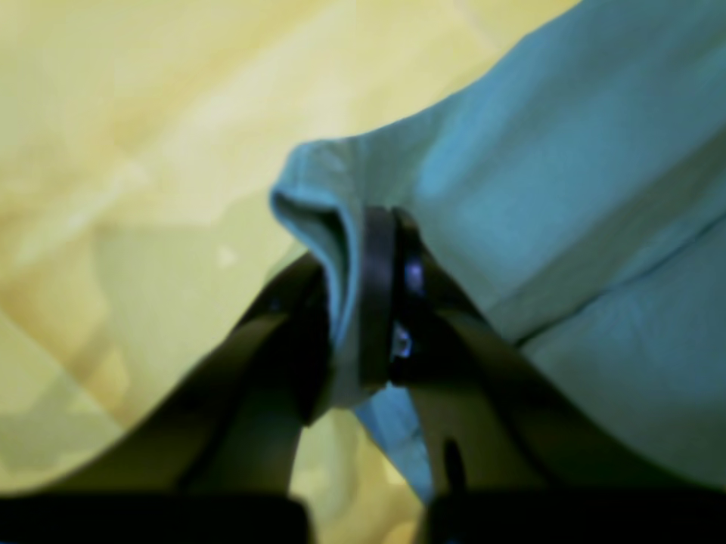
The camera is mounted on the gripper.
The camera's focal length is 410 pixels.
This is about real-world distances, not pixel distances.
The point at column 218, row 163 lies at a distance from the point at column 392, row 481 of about 5 in.
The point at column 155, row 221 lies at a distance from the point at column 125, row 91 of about 2 in.
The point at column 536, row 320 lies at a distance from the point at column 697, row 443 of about 4 in.
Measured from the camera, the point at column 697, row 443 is 7 in away.
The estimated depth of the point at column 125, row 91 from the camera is 6 in.
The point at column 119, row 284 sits 6 in from the camera.
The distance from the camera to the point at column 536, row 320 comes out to 7 in.
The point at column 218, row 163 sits 6 in from the camera.
